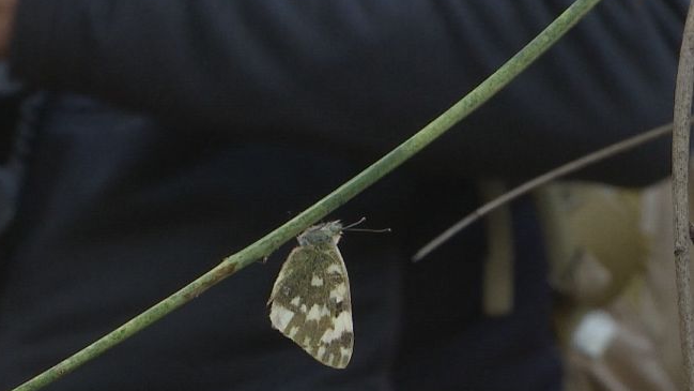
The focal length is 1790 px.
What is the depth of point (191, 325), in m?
0.604
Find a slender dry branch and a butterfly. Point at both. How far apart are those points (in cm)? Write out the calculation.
Slender dry branch: at (543, 181), depth ≈ 39.1 cm
Butterfly: at (315, 297), depth ≈ 36.1 cm
Gap in the image plane ≈ 5.7 cm
Depth gap = 39.1 - 36.1 = 3.0 cm
Distance = sqrt(gap in the image plane^2 + depth gap^2) = sqrt(5.7^2 + 3.0^2) = 6.4 cm
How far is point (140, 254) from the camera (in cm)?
62.1
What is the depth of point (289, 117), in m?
0.567
